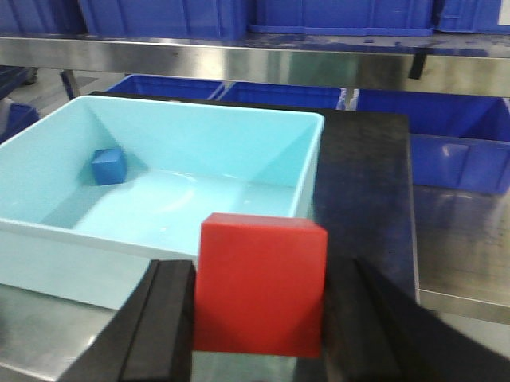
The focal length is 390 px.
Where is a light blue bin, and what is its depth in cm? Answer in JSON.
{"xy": [202, 159], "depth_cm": 49.8}
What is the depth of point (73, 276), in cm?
33.2
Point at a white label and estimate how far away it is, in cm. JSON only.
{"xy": [502, 13], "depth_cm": 66.8}
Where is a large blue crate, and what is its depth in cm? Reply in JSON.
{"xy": [353, 17], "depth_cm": 73.0}
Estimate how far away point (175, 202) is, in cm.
46.7
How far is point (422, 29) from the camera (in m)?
0.698
